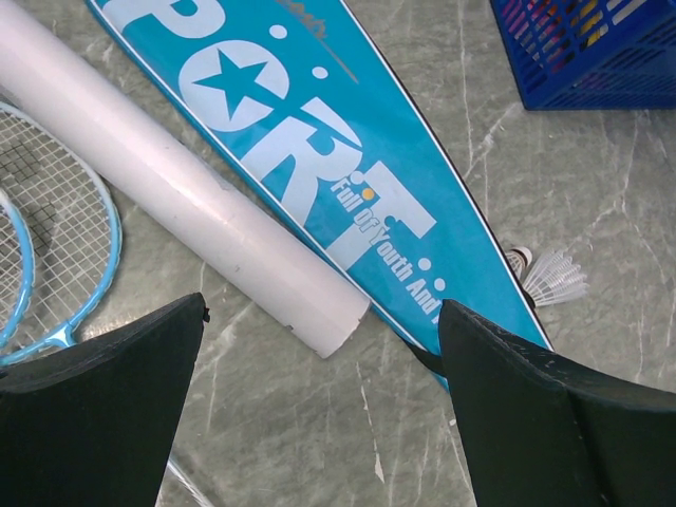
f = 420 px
Question: Is the white shuttlecock located at (555, 280) left or right of the robot hand?
Answer: Pretty sure it's right.

Question: Is the fingertip distance to the white tube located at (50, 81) shorter than 23 in? Yes or no?
Answer: Yes

Question: Would the hand remain short of the white shuttlecock located at (555, 280) following a 16 in forward move along its axis? Yes or no?
Answer: No

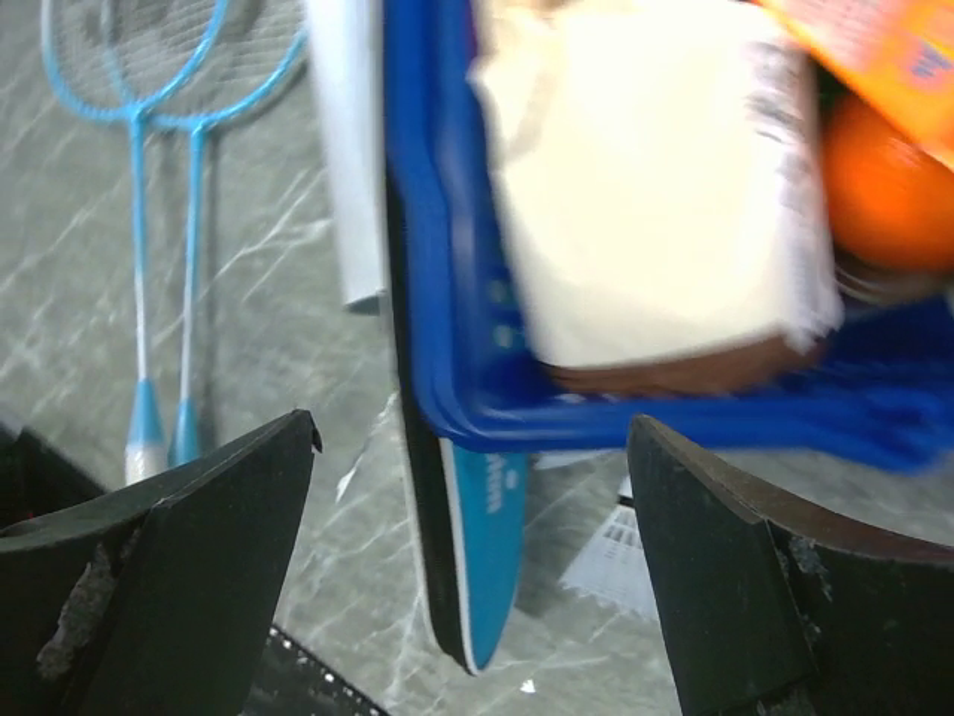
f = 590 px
Question: Is the shuttlecock located at (607, 573) left or right of the robot hand?
Answer: Pretty sure it's right.

Question: Would the hand remain short of the shuttlecock located at (607, 573) following a 1 in forward move along its axis? Yes or no?
Answer: Yes

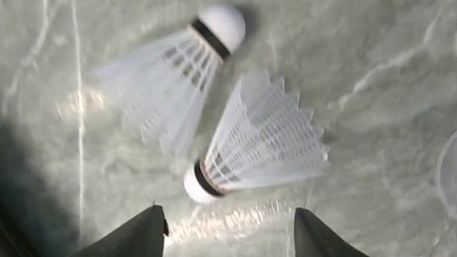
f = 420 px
Question: Is the shuttlecock located at (160, 83) left or right of the robot hand?
Answer: Pretty sure it's left.

Question: Would the hand remain short of the shuttlecock located at (160, 83) following a 2 in forward move along its axis? Yes or no?
Answer: Yes

